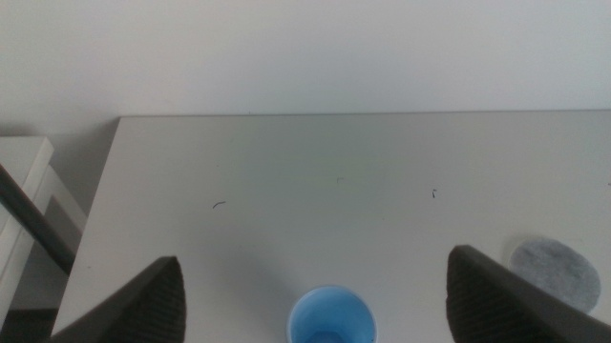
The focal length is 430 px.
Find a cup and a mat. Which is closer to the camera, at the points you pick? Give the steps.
Cup: pixel (332, 319), depth ≈ 39.5 cm
Mat: pixel (555, 270), depth ≈ 45.2 cm
Compare the depths: 39.5 < 45.2
Closer: cup
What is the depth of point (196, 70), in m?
0.538
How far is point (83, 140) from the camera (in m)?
0.627
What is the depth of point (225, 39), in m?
0.505
